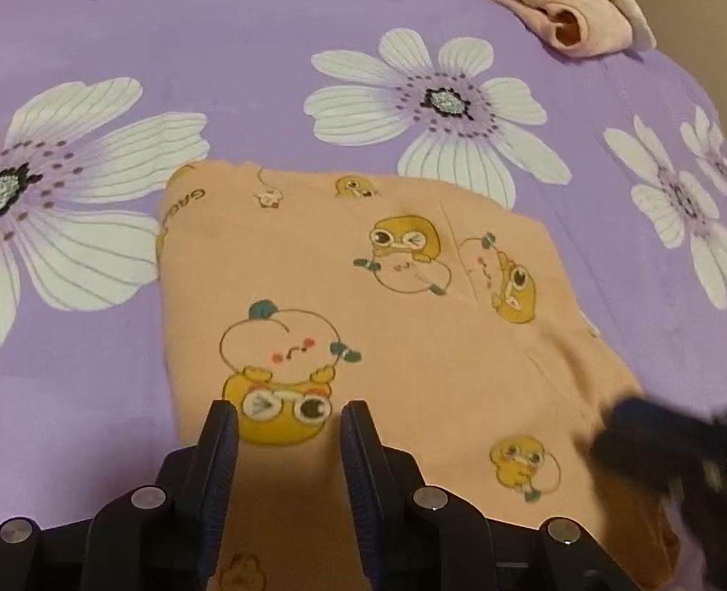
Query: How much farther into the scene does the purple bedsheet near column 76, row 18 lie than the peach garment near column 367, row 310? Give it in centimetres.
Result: 12.9
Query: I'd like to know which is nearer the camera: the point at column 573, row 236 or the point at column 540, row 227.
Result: point at column 540, row 227
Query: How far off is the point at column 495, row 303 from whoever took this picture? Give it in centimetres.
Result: 19.2
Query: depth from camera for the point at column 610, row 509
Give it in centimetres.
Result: 14.3
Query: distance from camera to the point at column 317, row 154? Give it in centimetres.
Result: 26.4
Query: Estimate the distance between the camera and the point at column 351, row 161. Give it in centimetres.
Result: 27.0
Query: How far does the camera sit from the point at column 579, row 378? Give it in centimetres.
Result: 17.5
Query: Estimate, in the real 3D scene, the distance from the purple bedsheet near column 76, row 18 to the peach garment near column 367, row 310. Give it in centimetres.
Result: 39.4
